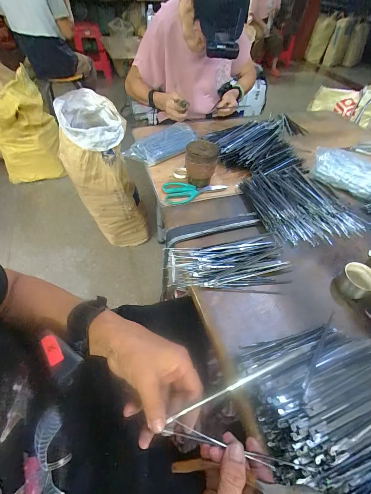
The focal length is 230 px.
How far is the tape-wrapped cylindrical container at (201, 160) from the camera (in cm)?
65.2
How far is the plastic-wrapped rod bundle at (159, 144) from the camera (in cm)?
78.6
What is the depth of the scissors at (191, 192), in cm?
67.1
